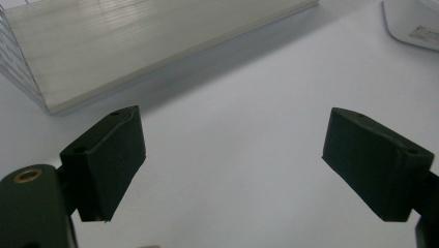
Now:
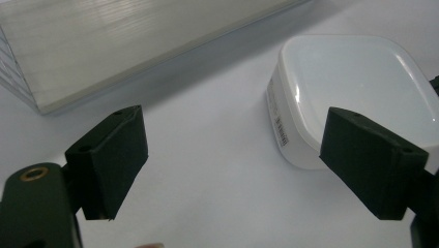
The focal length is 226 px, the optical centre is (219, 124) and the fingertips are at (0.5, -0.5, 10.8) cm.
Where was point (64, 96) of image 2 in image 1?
[72, 97]
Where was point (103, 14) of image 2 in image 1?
[109, 20]
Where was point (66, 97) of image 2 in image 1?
[74, 98]
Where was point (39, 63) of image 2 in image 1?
[49, 65]
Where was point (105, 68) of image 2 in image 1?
[111, 71]
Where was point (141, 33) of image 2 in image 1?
[146, 38]
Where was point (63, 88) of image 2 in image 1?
[71, 89]
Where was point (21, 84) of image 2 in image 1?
[31, 85]
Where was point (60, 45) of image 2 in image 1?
[68, 49]
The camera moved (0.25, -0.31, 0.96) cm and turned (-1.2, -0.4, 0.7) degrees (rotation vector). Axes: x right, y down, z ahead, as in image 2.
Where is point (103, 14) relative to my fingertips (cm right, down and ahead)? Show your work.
Same point in image 1: (109, 20)
Lens distortion: small
Without the rotation = (109, 20) rotated by (1.2, 0.4, -0.7) degrees = (109, 16)
Parallax in x = 109 − 103 = 6 px, too small to triangulate
Depth ≈ 25.5 cm
Right of the camera ≈ -13.3 cm
Down from the camera ≈ -12.5 cm
Offset = (right, down, depth) − fingertips = (-13.3, -12.5, 25.5) − (0.5, -0.5, 10.8) = (-13.8, -12.0, 14.7) cm
If I closed now, would that point be between the fingertips? no
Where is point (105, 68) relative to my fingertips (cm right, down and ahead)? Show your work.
Same point in image 1: (111, 71)
Lens distortion: small
Without the rotation = (111, 71) rotated by (1.2, 0.4, -0.7) degrees = (112, 67)
Parallax in x = 112 − 105 = 7 px, too small to triangulate
Depth ≈ 22.4 cm
Right of the camera ≈ -11.5 cm
Down from the camera ≈ -5.6 cm
Offset = (right, down, depth) − fingertips = (-11.5, -5.6, 22.4) − (0.5, -0.5, 10.8) = (-12.0, -5.1, 11.6) cm
If I closed now, would that point be between the fingertips? no
